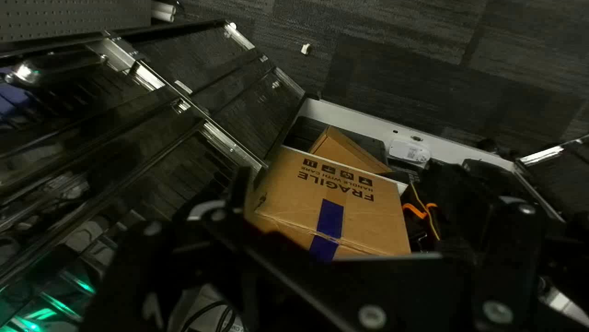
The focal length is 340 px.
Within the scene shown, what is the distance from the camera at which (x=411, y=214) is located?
781 millimetres

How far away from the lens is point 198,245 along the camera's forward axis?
102 mm

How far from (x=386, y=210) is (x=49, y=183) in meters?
0.59

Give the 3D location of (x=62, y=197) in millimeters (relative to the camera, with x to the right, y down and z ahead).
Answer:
(-257, 34, 374)

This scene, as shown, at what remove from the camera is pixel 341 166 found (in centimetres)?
85.1

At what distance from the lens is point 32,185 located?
356mm

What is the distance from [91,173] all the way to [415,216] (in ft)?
2.11

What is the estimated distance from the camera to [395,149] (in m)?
1.04

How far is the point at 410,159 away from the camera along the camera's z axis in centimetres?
103.9

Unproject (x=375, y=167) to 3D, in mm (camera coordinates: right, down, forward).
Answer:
(220, 0, 932)

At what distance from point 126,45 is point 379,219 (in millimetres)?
572

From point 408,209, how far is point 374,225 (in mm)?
156

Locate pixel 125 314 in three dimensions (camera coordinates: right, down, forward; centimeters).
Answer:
(-3.7, 3.2, 7.3)

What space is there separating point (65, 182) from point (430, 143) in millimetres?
926

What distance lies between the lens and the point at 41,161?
0.38 meters

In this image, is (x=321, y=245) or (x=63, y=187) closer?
(x=63, y=187)

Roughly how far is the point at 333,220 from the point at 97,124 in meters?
0.43

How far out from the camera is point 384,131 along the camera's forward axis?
1.06 m

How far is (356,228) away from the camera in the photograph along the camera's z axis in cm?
65.5
